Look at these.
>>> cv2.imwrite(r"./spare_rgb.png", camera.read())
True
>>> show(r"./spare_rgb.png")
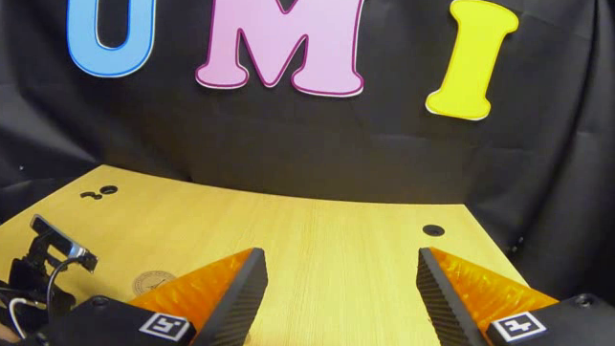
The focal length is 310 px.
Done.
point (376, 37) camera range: 55.5cm
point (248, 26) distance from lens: 55.3cm
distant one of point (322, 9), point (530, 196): point (530, 196)
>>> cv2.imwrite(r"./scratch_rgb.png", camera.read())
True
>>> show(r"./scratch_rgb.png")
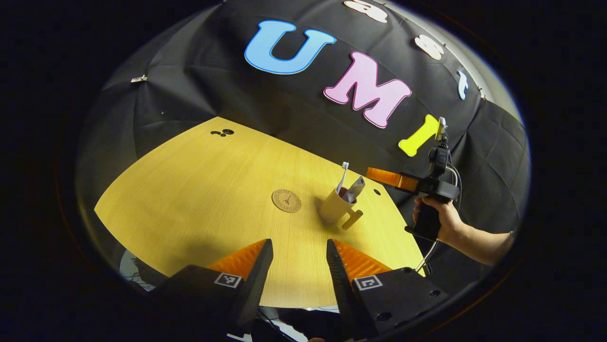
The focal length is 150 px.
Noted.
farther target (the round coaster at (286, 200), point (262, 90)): point (262, 90)
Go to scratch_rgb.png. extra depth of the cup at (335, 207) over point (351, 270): 30.7cm
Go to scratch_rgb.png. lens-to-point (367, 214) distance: 55.5cm
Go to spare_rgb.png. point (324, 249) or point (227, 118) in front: point (324, 249)
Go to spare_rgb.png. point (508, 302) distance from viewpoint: 8.7cm
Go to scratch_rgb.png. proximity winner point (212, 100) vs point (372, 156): point (212, 100)
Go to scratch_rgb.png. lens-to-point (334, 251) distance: 11.9cm
